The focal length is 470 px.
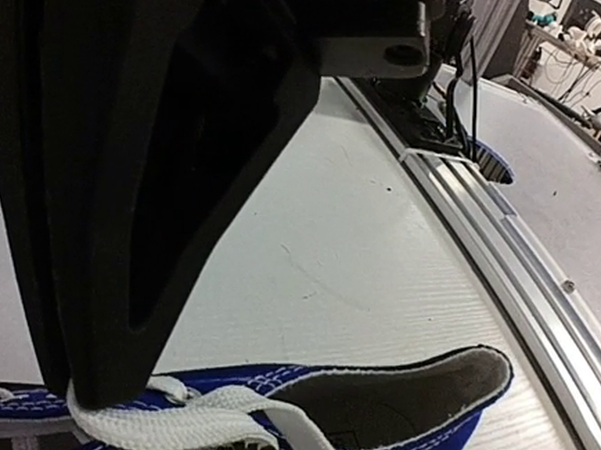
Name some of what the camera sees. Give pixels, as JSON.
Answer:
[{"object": "white lace", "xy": [179, 428]}]

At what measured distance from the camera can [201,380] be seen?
5.16 inches

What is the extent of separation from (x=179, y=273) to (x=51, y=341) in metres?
0.026

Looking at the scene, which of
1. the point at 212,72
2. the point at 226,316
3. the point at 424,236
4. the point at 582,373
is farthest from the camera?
the point at 424,236

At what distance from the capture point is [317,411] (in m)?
0.125

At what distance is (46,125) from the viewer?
5.8 centimetres

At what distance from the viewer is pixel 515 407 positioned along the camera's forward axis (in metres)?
0.243

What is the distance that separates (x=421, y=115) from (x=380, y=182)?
0.438 ft

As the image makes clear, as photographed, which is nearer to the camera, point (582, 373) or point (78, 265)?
point (78, 265)

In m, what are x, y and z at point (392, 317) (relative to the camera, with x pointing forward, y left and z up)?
(0.265, -0.053, -0.053)

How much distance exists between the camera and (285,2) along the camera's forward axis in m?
0.081

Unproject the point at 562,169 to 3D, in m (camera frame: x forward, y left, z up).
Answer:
(0.595, -0.371, 0.076)

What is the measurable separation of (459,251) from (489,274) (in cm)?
3.2

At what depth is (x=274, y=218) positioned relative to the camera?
0.296m

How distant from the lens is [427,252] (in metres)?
0.329

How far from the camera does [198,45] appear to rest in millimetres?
72

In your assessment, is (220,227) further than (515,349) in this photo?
No
